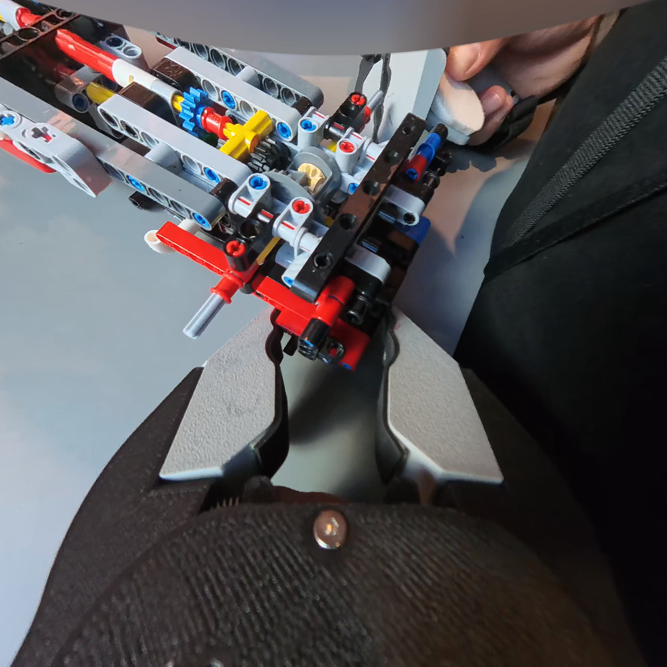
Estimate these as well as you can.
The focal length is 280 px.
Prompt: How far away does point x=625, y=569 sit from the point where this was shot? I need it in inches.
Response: 3.4 inches

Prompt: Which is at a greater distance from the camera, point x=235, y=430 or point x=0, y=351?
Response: point x=0, y=351

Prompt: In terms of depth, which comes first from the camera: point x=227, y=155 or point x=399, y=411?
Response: point x=399, y=411

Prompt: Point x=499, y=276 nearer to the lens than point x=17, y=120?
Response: no

